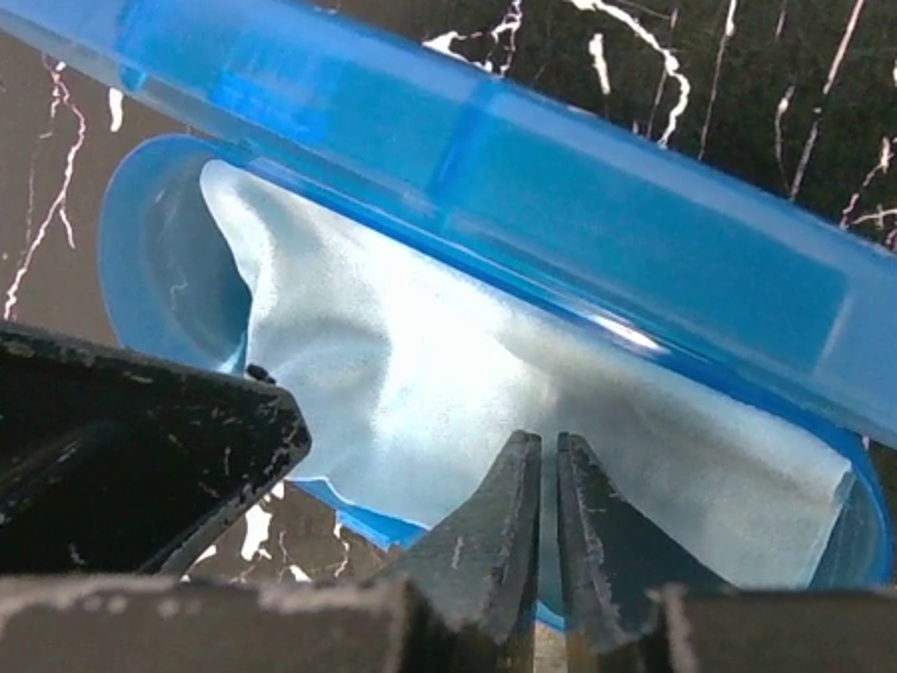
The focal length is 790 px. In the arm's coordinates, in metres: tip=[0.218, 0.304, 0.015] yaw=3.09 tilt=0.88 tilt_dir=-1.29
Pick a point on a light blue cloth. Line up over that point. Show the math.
Light blue cloth: pixel (412, 368)
Where the gripper would land: (559, 453)
Gap right in the image ≈ -0.027 m
Gap up in the image ≈ 0.018 m
Image right, in the arm's axes = (cos(yaw), sin(yaw)) = (cos(3.09), sin(3.09)) = (-0.999, 0.052)
Image up, in the arm's axes = (-sin(yaw), cos(yaw)) = (-0.052, -0.999)
Move = gap right * image right + gap up * image up = -0.027 * (-0.999, 0.052) + 0.018 * (-0.052, -0.999) = (0.026, -0.019) m
Goal = tip + move = (0.218, 0.304) + (0.026, -0.019) = (0.244, 0.285) m
Distance to move = sqrt(0.026^2 + (-0.019)^2) = 0.032 m
Lined up before the move (within 0.02 m)? 0.032 >= 0.02, so no
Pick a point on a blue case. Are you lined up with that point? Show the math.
Blue case: pixel (718, 280)
Where the gripper would land: (559, 453)
Gap right in the image ≈ 0.042 m
Gap up in the image ≈ 0.031 m
Image right, in the arm's axes = (cos(yaw), sin(yaw)) = (cos(3.09), sin(3.09)) = (-0.999, 0.052)
Image up, in the arm's axes = (-sin(yaw), cos(yaw)) = (-0.052, -0.999)
Move = gap right * image right + gap up * image up = 0.042 * (-0.999, 0.052) + 0.031 * (-0.052, -0.999) = (-0.044, -0.029) m
Goal = tip + move = (0.218, 0.304) + (-0.044, -0.029) = (0.174, 0.275) m
Distance to move = sqrt((-0.044)^2 + (-0.029)^2) = 0.053 m
Lined up (within 0.02 m)? 0.053 >= 0.02, so no
